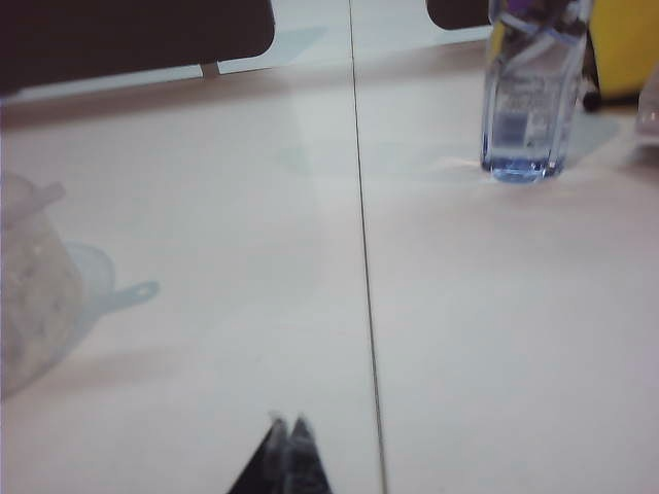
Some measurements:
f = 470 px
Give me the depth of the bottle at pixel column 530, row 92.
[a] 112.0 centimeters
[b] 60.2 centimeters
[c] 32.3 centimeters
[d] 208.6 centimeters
c
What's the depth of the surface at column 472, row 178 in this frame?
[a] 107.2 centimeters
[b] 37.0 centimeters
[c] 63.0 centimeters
b
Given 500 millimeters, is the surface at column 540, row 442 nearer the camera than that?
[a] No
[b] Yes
b
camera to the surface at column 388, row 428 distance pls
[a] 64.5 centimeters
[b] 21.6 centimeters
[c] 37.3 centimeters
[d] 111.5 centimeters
b
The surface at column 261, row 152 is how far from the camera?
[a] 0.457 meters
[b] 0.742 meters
a
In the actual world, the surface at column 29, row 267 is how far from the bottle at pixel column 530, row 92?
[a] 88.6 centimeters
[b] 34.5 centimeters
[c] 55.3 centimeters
b
